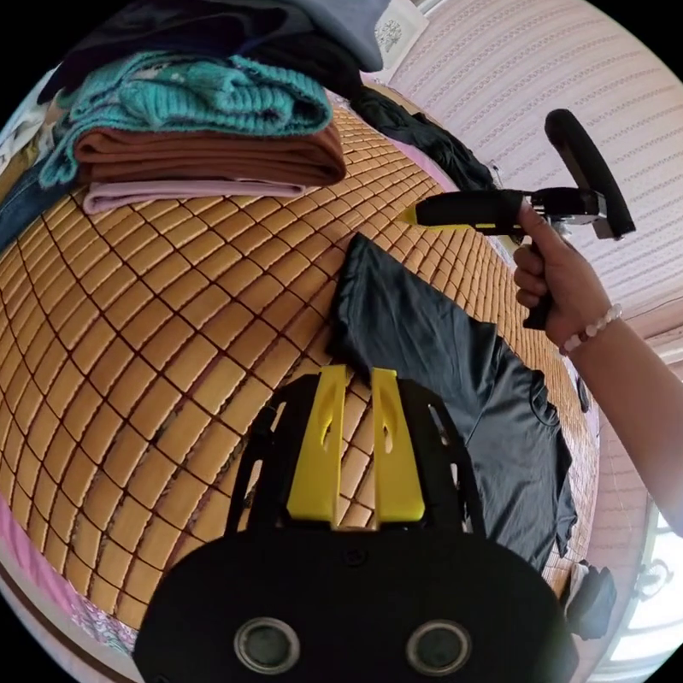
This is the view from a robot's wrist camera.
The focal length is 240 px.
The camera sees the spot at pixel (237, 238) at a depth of 9 in.
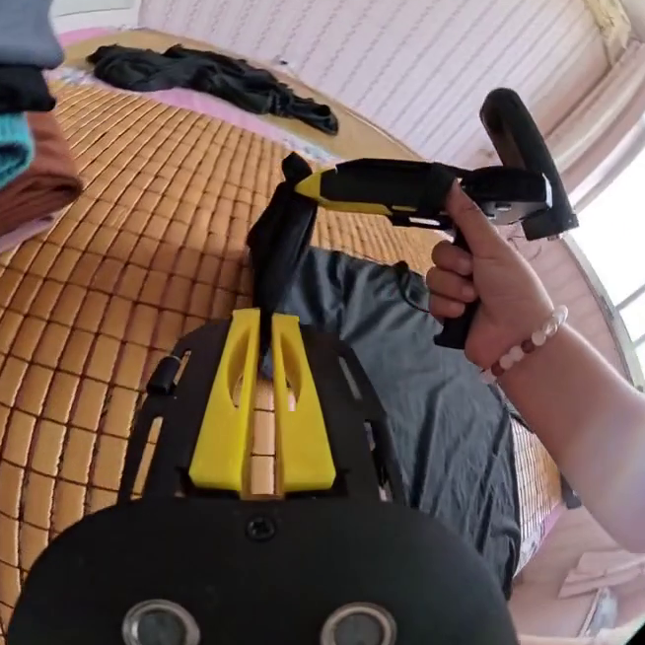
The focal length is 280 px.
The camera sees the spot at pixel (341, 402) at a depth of 3 in.
